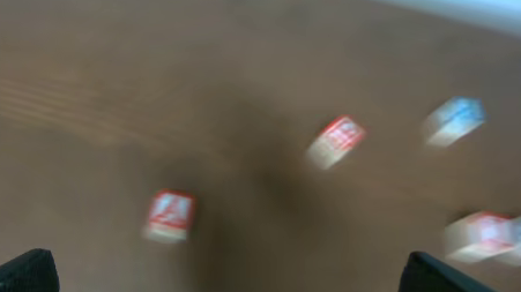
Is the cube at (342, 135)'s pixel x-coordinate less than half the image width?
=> no
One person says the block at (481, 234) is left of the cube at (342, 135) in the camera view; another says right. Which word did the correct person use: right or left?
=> right
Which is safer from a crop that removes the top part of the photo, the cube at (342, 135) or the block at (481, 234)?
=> the block
